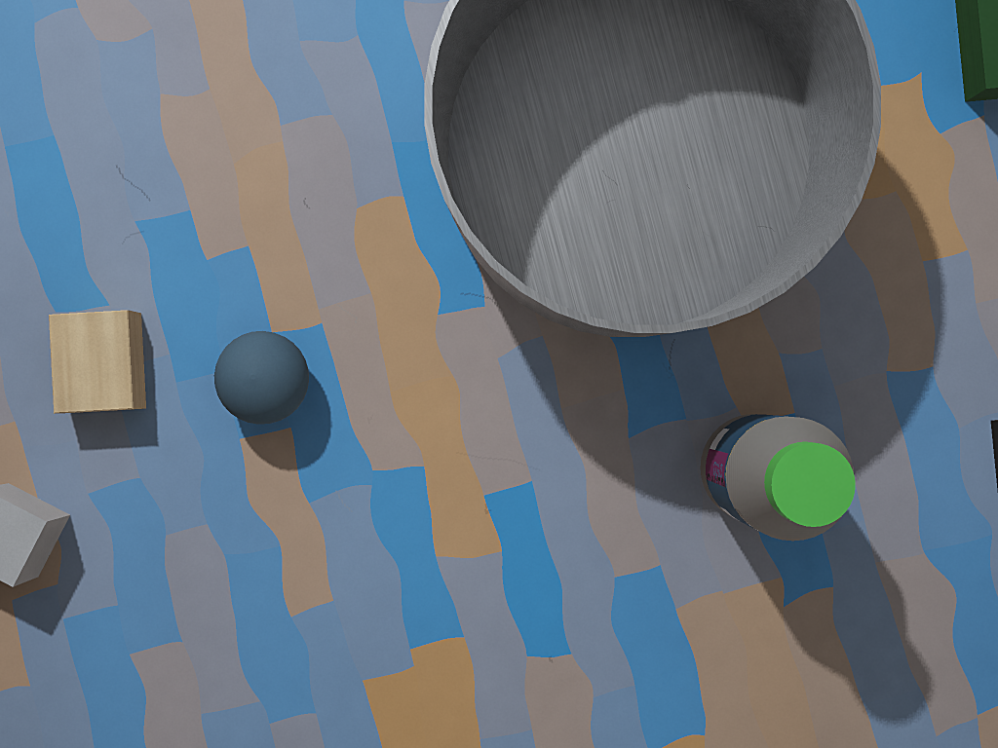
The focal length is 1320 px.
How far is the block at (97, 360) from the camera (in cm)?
56.0
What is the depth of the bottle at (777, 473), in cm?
50.2
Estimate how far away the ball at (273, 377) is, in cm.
54.8
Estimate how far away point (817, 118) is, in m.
0.57
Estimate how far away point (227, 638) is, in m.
0.58
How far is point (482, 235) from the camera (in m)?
0.58
